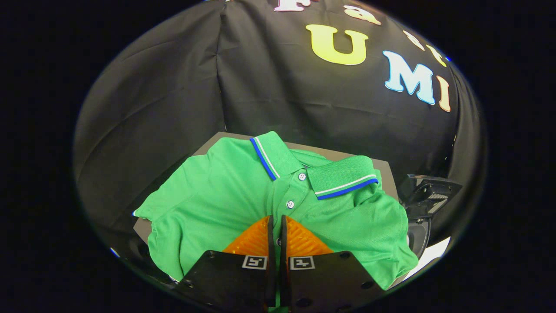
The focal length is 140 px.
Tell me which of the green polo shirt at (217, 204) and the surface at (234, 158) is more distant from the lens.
surface at (234, 158)
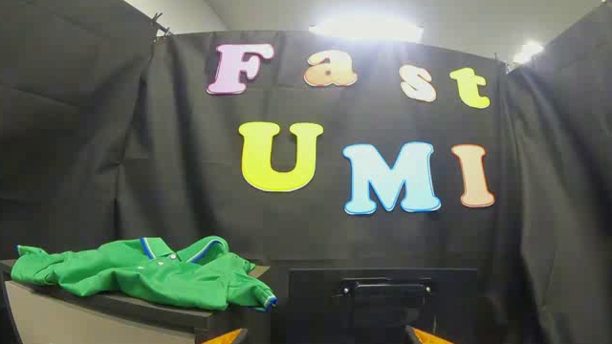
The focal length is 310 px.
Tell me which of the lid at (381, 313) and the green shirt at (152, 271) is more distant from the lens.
lid
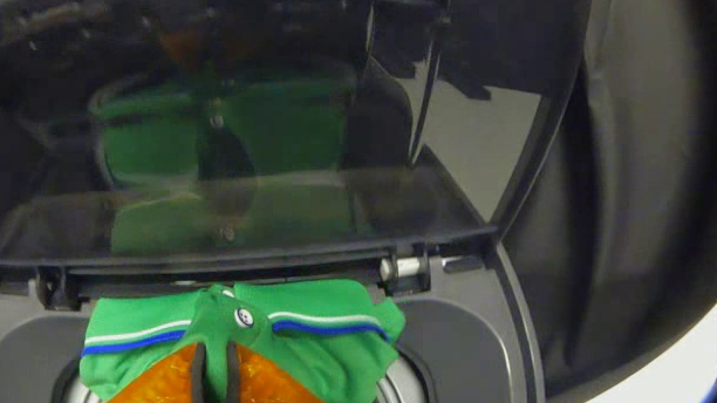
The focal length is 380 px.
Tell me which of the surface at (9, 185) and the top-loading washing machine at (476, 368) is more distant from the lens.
top-loading washing machine at (476, 368)
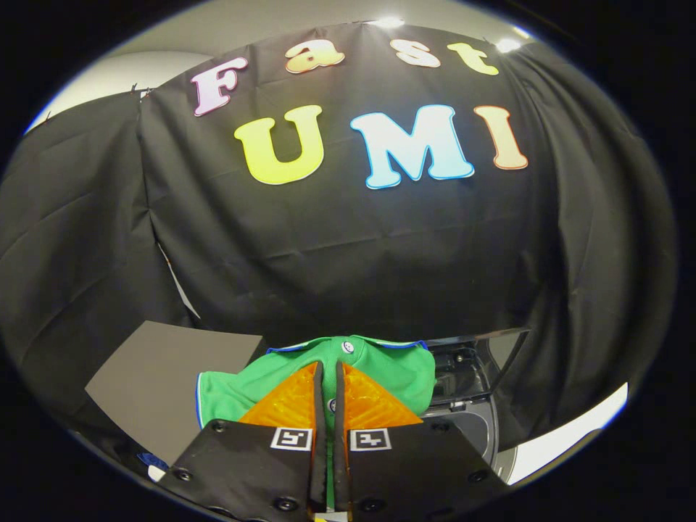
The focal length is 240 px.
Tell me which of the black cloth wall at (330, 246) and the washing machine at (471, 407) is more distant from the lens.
black cloth wall
